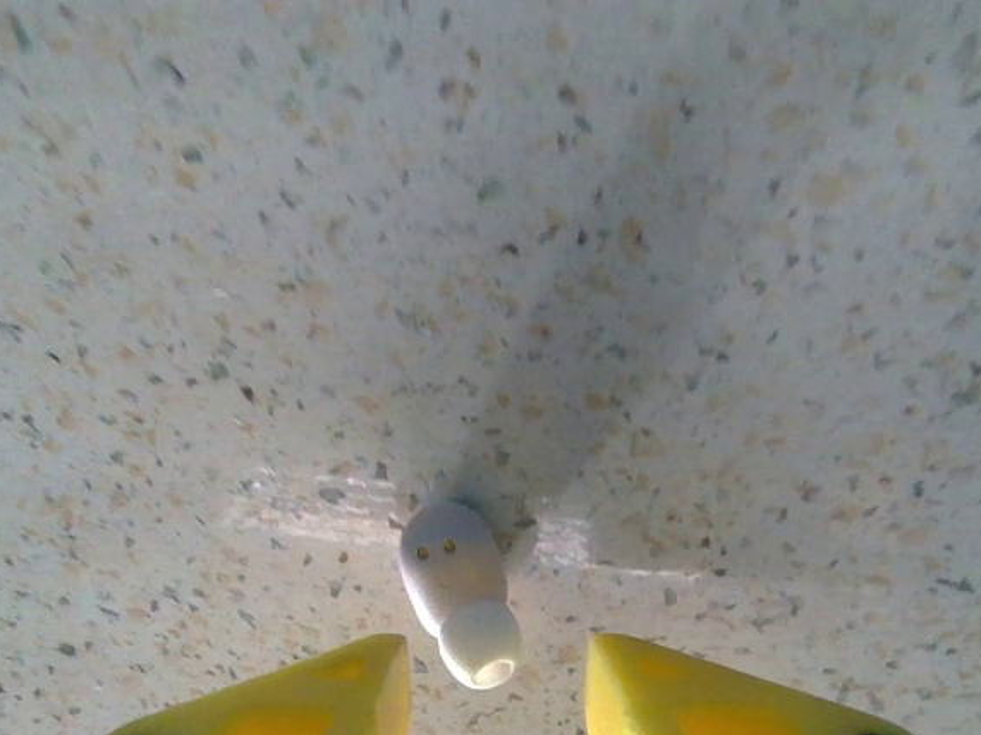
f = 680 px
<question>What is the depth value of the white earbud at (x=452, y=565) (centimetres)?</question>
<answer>About 9.8 centimetres.</answer>
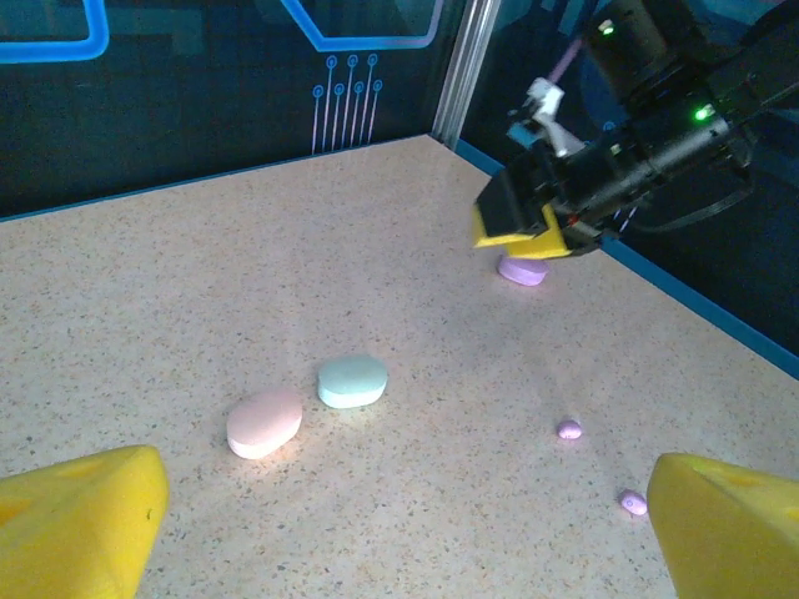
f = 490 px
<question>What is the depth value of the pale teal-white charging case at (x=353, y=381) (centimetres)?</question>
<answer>About 40.4 centimetres.</answer>
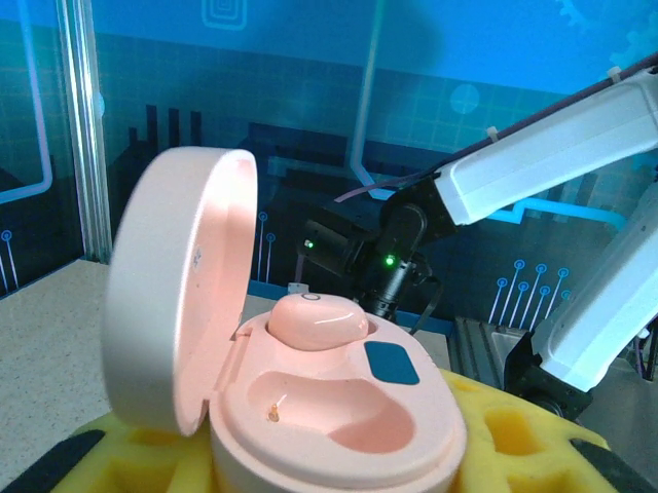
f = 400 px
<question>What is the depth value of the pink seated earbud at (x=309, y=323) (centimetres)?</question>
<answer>About 7.9 centimetres.</answer>
